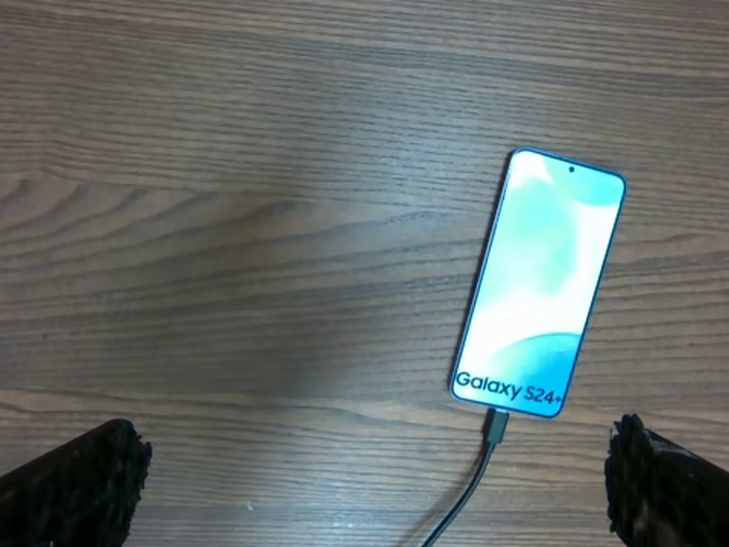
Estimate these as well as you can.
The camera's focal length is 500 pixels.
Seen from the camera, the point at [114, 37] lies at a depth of 277 mm.
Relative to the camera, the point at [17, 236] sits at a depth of 286 mm.
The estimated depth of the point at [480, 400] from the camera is 307 mm.
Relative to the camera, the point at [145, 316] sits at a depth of 296 mm.
